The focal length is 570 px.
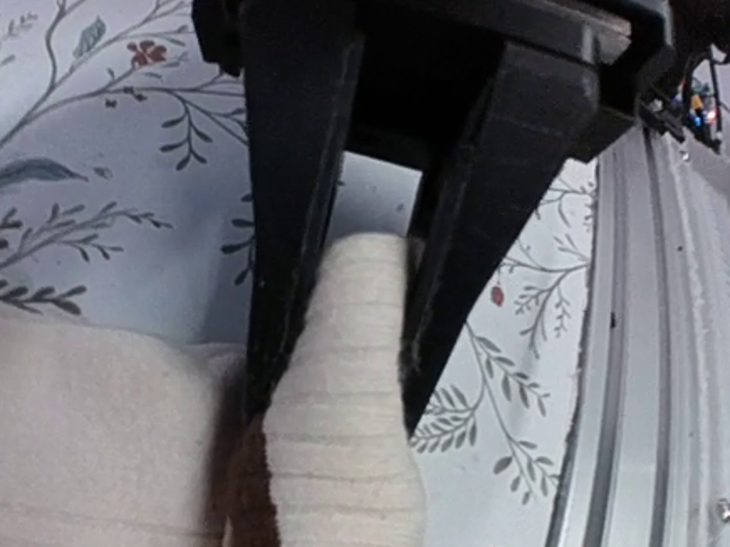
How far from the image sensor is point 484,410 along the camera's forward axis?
155mm

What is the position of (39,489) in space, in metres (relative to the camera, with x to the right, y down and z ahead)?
(-0.059, 0.038, 0.086)

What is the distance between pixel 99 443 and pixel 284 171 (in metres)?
0.061

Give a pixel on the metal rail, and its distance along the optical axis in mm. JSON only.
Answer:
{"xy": [668, 472], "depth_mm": 176}

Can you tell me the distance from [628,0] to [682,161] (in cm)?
32.2

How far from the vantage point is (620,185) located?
289 millimetres

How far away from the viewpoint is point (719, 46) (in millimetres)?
373

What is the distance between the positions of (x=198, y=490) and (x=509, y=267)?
135mm

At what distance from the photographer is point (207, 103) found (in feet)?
0.586

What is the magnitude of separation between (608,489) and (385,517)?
0.365 feet

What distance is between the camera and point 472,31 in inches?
3.65

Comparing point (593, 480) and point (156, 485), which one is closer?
point (156, 485)

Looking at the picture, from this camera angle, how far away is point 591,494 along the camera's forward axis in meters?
0.155

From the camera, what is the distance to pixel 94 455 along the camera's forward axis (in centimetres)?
9.4

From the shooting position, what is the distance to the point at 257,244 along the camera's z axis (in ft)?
0.313

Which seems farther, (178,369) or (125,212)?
(125,212)

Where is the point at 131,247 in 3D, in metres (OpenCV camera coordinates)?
(-0.058, -0.007, 0.135)

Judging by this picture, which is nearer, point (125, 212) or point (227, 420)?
point (227, 420)
